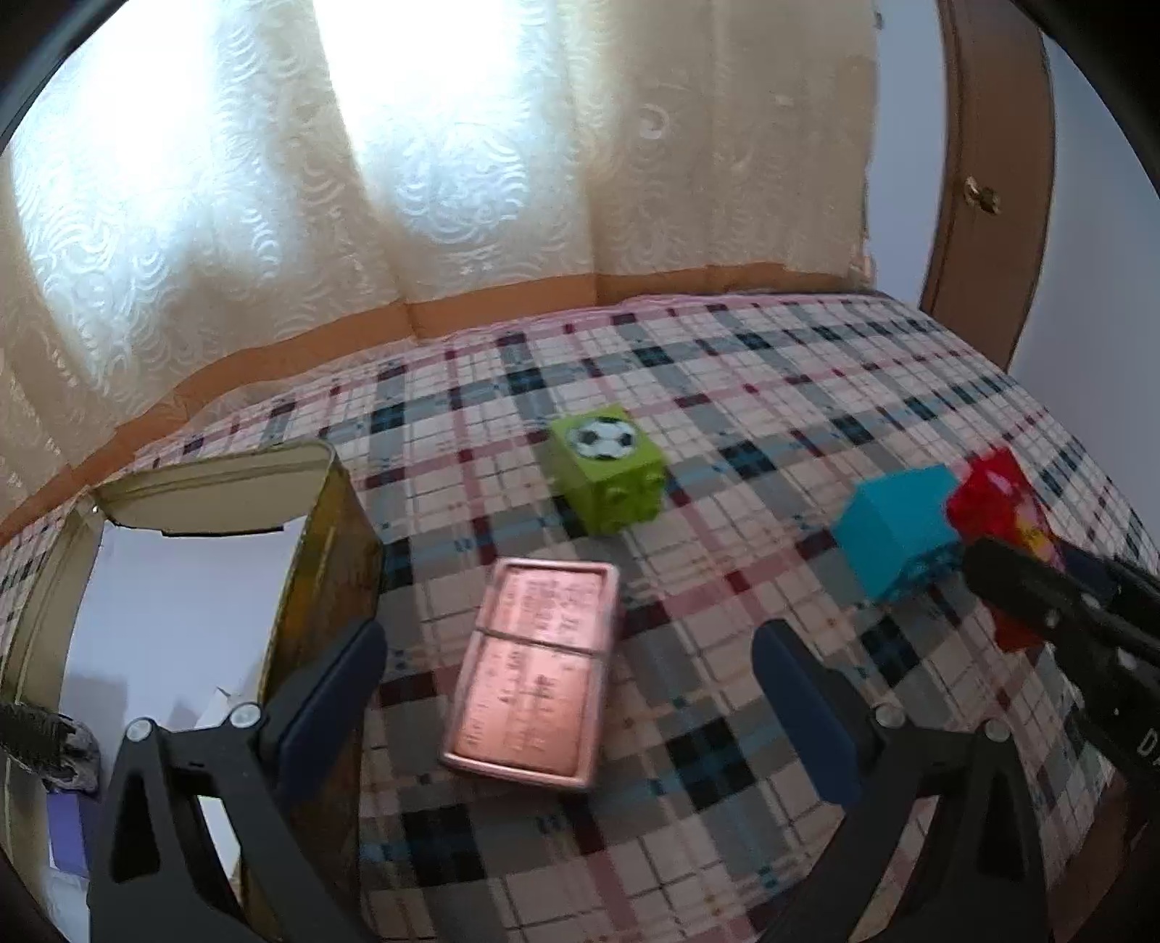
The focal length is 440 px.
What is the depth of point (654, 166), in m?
0.256
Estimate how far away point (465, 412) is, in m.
0.237
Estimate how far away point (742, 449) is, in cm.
20.5
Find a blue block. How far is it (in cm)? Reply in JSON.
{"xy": [899, 530], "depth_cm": 12.6}
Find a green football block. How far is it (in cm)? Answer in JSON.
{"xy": [609, 468], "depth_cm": 15.6}
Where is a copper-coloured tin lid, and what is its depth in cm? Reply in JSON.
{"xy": [533, 672], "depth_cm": 11.9}
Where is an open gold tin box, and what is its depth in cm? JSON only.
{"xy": [319, 552], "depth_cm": 11.9}
